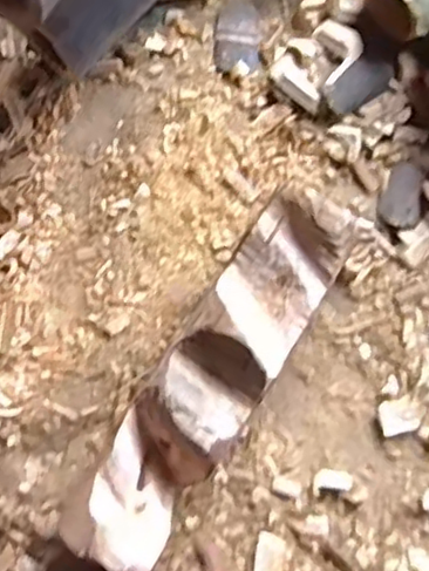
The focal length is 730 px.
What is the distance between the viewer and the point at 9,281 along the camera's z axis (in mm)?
560

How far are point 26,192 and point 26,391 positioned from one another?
0.153m

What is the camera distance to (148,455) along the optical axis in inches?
22.26

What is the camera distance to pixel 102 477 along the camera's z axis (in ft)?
1.755

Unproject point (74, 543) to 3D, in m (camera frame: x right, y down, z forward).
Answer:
(-0.097, 0.170, 0.526)

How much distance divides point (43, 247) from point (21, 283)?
33 mm

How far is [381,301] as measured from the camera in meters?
0.606

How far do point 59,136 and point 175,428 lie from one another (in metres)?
0.241

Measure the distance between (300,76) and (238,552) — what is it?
367 millimetres

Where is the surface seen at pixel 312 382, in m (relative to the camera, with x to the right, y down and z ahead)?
(0.074, 0.072, 0.606)

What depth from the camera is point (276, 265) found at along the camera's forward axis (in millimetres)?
570

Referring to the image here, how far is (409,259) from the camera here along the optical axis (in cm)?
60.8

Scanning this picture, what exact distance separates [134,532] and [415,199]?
0.328 m

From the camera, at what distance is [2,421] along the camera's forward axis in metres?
0.561

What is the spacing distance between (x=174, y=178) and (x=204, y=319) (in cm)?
12.2

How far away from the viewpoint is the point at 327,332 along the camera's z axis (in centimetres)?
60.2

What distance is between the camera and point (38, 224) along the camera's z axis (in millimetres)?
576

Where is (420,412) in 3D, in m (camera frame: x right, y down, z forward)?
(0.154, 0.092, 0.609)
